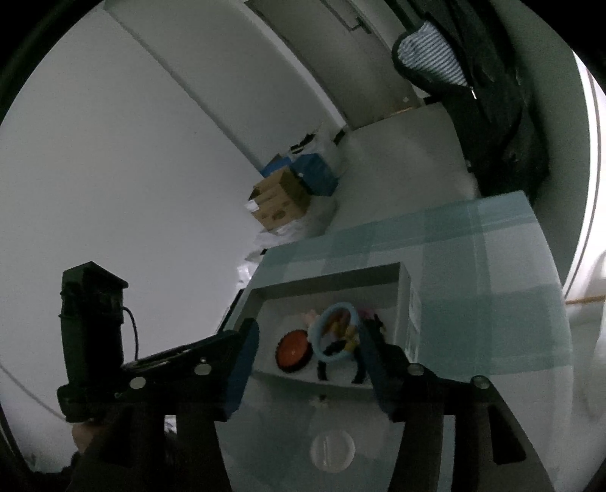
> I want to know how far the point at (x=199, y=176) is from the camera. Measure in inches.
roughly 41.3in
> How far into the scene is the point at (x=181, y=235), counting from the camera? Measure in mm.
roughly 980mm
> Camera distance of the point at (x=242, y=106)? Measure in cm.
roughly 127.8cm
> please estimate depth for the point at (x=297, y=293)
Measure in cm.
roughly 24.8cm
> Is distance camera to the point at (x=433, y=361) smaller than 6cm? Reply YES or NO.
NO
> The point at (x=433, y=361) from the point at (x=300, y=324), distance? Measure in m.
roughly 0.158m
